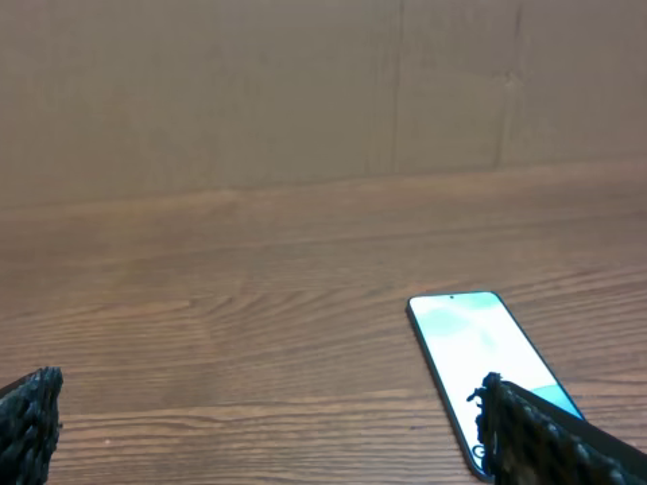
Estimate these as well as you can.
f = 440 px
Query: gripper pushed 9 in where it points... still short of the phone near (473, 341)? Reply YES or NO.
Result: NO
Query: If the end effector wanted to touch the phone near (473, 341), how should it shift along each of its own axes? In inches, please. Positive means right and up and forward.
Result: (+5.7, -5.2, +7.3)
